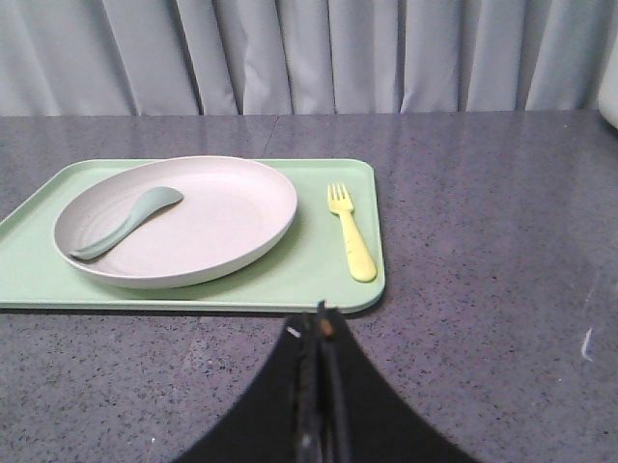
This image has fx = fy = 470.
the surface at (294, 48) vs the surface at (109, 353) nearer camera: the surface at (109, 353)
the surface at (590, 317) distance from the surface at (162, 348): 31.1 centimeters
farthest of the surface at (36, 63) and the surface at (514, 382): the surface at (36, 63)
range to the surface at (157, 186): 51.2 centimeters
distance camera to the surface at (590, 317): 35.1 centimeters
sensor-to-surface at (162, 348) distance: 34.2 centimeters
